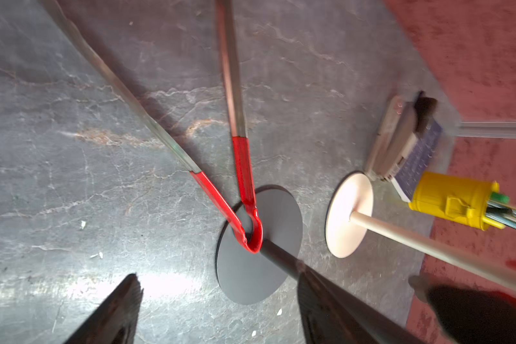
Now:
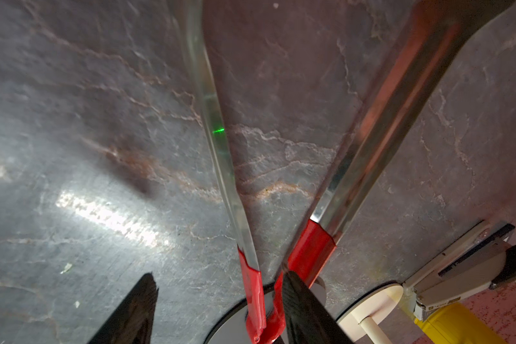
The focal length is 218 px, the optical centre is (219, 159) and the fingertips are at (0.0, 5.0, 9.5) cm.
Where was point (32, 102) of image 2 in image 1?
[27, 120]
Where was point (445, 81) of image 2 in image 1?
[267, 17]
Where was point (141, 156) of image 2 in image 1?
[97, 132]
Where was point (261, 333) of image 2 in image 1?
[245, 236]
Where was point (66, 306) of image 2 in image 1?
[94, 258]
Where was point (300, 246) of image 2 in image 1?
[236, 157]
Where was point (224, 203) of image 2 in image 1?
[165, 145]
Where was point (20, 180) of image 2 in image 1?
[35, 169]
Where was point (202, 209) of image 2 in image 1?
[153, 155]
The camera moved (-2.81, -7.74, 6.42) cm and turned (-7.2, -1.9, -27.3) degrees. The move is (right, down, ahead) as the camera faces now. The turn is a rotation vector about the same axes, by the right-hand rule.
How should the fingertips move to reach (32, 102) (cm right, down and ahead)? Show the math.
In image 1: (27, 120)
Lens distortion: small
With the camera's turn undone = (27, 120) rotated by (7.2, 1.9, 27.3) degrees = (75, 7)
Disparity in y = 7 - 102 = -95 px
Pixels from centre = 7 - 159 = -152 px
Depth = (focal length * move down - pixels from centre * move ahead) / disparity = (218 * (-7.74) - (-152) * 6.42) / (-95) = (-1687.32 - (-975.84)) / (-95) = -711.48 / (-95) = 7.5 cm
Right of the camera = (x - centre x) * depth / focal length = (32 - 219) * 7.5 / 218 = -6.4 cm
Down from the camera = (y - centre y) * depth / focal length = (102 - 159) * 7.5 / 218 = -2.0 cm
Offset = (right, down, depth) - fingertips = (-6.4, -2.0, 7.5) - (0.0, 5.0, 9.5) = (-6.4, -7.0, -2.0) cm
Would the fingertips close on that exact spot? no
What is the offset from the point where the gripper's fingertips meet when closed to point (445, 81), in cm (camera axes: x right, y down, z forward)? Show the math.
In image 1: (267, 17)
Lens distortion: small, but non-square pixels can throw off triangulation
Estimated depth ≈ 14.5 cm
Right of the camera ≈ 15.2 cm
Down from the camera ≈ -4.9 cm
Offset = (right, down, depth) - fingertips = (15.2, -4.9, 14.5) - (0.0, 5.0, 9.5) = (15.2, -9.9, 5.0) cm
Would the fingertips close on that exact spot? no
